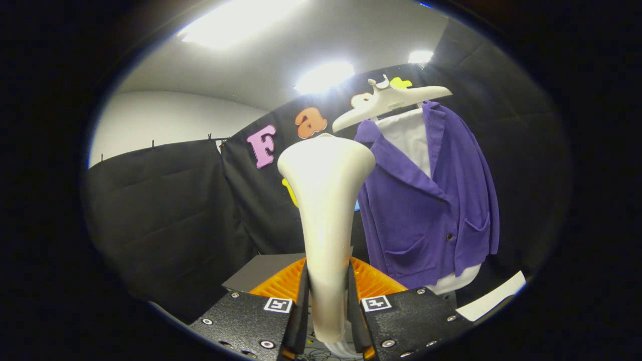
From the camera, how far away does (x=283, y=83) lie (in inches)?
86.12

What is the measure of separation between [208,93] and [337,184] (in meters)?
2.547

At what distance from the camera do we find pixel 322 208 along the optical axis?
118mm

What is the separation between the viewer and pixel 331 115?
0.972 metres

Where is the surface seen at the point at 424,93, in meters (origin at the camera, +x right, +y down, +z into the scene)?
(0.272, -0.297, 0.320)

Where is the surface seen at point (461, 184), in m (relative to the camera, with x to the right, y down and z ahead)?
(0.330, -0.007, 0.298)

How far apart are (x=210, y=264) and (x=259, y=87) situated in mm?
2732

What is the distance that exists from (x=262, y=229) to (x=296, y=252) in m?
0.331

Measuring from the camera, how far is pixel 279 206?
1117mm

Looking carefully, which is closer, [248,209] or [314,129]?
[314,129]

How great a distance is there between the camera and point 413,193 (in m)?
0.363

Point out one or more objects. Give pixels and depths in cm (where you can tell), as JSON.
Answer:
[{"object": "white shirt", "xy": [408, 137], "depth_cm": 36.2}, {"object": "grey table", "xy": [266, 268], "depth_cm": 57.0}, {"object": "white hanger", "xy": [391, 100]}, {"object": "white garment steamer", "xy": [326, 216], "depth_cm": 11.7}, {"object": "purple jacket", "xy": [432, 200], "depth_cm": 34.4}, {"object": "white strip", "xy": [493, 295]}]

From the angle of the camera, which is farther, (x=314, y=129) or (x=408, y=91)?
(x=314, y=129)

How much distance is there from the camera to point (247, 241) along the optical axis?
1.108 metres

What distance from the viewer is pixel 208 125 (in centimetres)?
147.9

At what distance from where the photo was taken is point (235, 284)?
464 mm

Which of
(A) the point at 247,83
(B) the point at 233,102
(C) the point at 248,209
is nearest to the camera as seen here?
(C) the point at 248,209

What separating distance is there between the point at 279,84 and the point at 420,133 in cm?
278.4
